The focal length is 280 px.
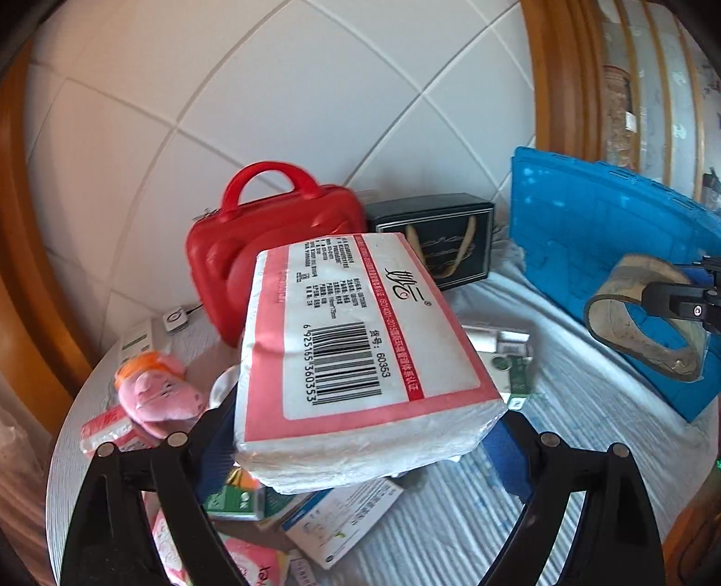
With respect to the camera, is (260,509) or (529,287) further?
(529,287)

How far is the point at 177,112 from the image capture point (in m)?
0.41

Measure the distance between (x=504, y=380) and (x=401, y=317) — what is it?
30.3 centimetres

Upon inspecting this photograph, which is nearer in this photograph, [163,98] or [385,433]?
[385,433]

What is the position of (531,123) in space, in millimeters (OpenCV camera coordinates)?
(606, -611, 737)

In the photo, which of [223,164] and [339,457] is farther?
[223,164]

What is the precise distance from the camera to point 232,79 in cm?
42.8

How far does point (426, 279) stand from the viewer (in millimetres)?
123

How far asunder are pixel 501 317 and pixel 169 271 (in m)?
0.74

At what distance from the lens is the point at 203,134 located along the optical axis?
466 mm

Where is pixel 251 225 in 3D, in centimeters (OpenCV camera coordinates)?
(-15.4, -9.7, 37.3)

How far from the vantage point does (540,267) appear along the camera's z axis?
0.47m

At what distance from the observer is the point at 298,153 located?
573 millimetres

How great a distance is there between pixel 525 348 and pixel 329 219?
356 millimetres

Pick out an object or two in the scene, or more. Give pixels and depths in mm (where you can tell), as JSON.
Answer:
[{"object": "pink plush", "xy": [156, 393], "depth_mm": 263}, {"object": "blue crate", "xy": [607, 250]}]

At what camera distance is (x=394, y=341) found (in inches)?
3.76

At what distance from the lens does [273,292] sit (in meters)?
0.12

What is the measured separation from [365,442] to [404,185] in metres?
0.72
